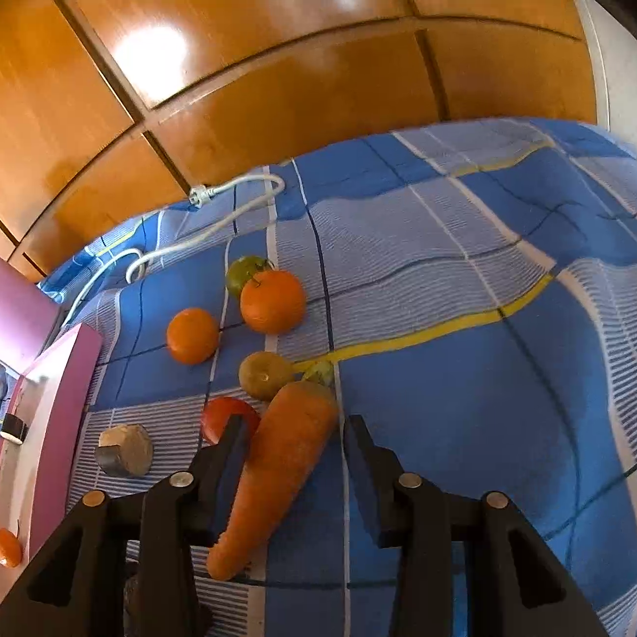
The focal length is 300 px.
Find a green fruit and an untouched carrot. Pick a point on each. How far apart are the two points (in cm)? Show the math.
Green fruit: pixel (243, 268), depth: about 19.4 cm
Untouched carrot: pixel (298, 423), depth: about 10.9 cm
Difference across the image: about 8.7 cm
Depth difference = 19.4 - 10.9 = 8.5 cm
Straight-line distance = sqrt(difference across the image^2 + depth difference^2) = sqrt(8.7^2 + 8.5^2) = 12.2 cm
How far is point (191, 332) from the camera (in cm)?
18.0
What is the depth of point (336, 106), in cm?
30.4
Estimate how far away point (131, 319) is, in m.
0.26
